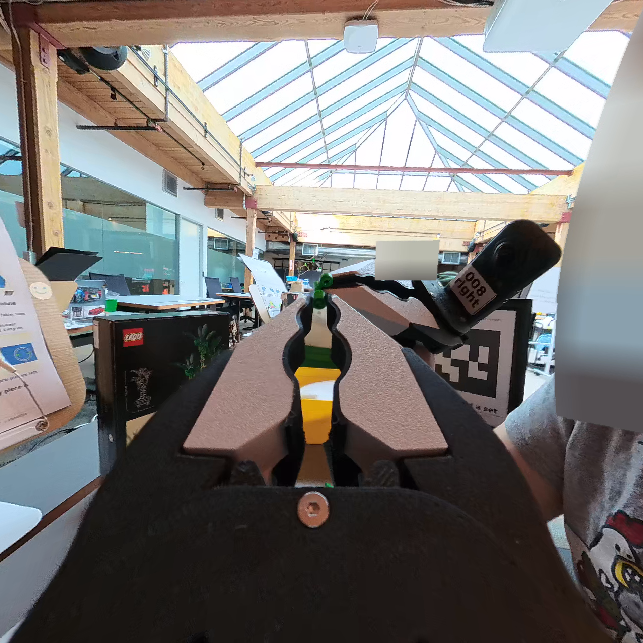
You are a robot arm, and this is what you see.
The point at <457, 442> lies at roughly 0.065 m from the camera.
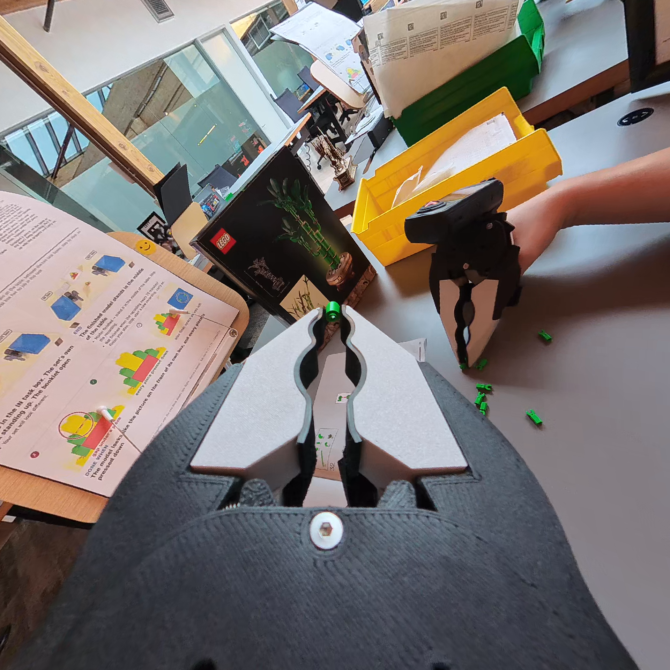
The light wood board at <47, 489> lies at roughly 0.297 m from the camera.
